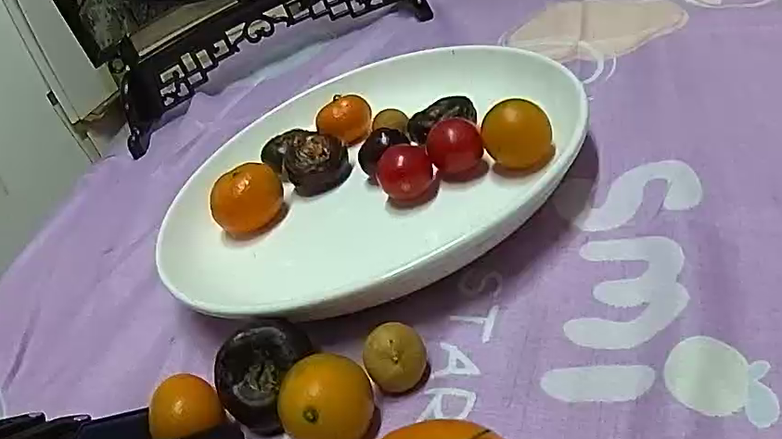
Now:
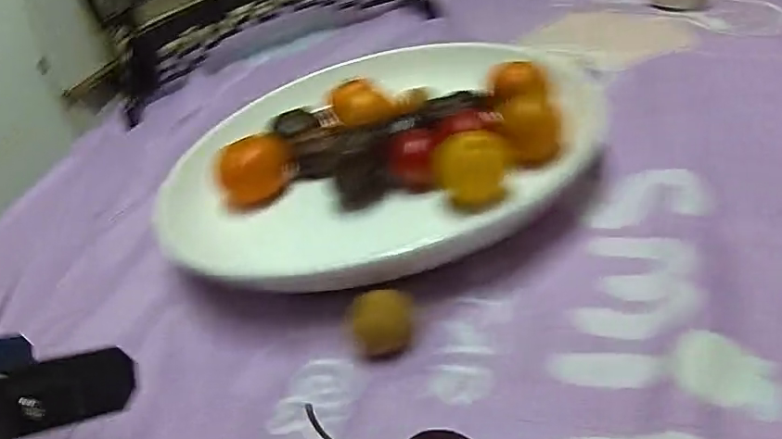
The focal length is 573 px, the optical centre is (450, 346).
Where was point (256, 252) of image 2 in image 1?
[255, 283]
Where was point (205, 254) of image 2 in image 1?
[205, 289]
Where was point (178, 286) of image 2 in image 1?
[184, 320]
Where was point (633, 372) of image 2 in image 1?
[625, 384]
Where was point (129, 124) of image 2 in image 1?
[135, 154]
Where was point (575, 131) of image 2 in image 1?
[562, 131]
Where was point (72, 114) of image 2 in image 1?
[88, 141]
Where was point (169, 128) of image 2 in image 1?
[172, 156]
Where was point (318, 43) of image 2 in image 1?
[314, 56]
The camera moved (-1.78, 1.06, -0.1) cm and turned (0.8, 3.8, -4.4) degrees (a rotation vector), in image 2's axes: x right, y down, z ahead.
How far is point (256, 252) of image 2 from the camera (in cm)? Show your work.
Same point in image 1: (255, 283)
Lens distortion: too large to triangulate
Estimated depth ≈ 28.2 cm
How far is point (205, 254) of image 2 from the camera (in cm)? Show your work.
Same point in image 1: (205, 289)
Lens distortion: too large to triangulate
Estimated depth ≈ 27.5 cm
